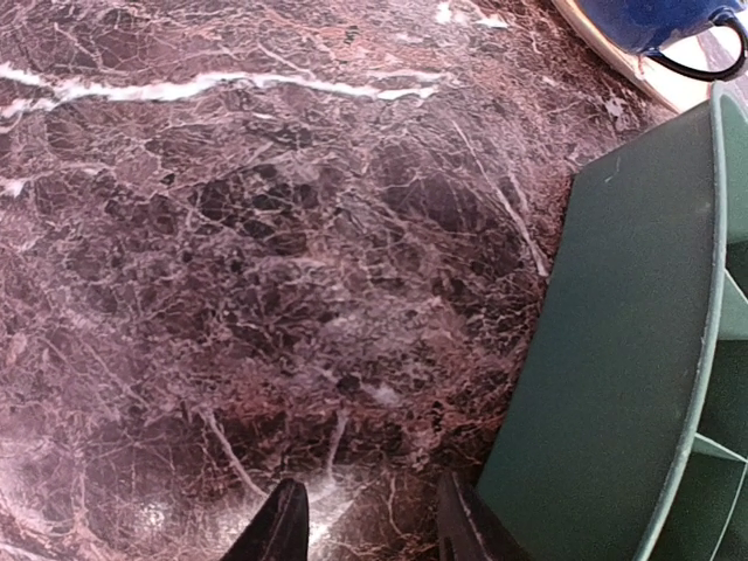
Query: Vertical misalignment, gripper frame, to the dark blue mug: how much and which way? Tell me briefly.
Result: Nudge it 15 cm up.
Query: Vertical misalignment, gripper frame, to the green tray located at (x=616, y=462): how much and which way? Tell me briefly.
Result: Nudge it 1 cm up.
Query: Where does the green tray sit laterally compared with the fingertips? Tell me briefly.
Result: Just about 6 cm right.
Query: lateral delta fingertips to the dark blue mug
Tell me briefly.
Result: Just about 15 cm right.
